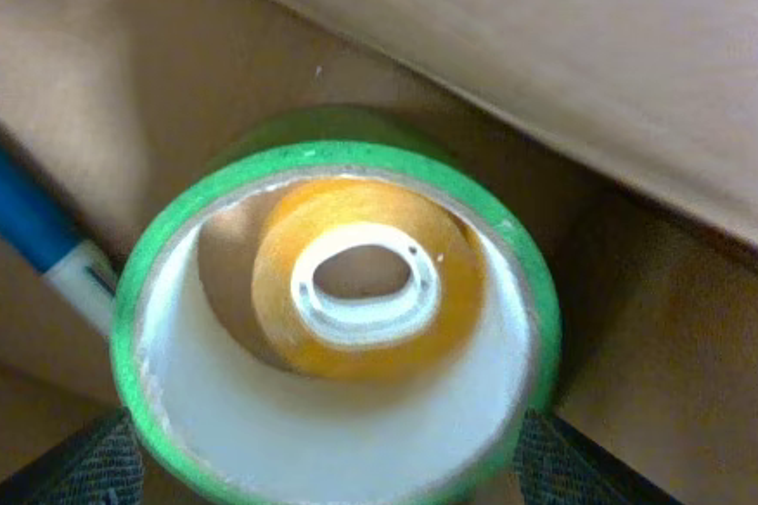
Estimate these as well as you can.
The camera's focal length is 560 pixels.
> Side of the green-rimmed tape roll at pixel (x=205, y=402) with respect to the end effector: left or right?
Left
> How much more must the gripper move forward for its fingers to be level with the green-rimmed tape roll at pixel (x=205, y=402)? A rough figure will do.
About 4 cm
